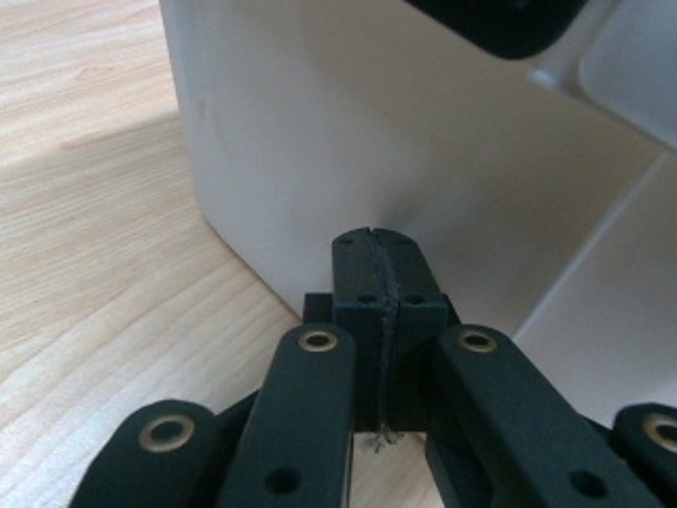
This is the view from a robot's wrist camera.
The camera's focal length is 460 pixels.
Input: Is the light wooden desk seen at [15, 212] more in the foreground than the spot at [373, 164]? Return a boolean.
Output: false
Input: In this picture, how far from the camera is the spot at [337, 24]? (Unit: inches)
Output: ~3.2 inches
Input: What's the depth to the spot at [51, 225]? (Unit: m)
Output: ~0.184 meters
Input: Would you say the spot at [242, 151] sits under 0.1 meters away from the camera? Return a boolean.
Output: false
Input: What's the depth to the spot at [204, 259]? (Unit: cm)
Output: ~18.2 centimeters
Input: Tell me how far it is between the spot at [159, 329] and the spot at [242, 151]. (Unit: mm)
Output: ~68 millimeters
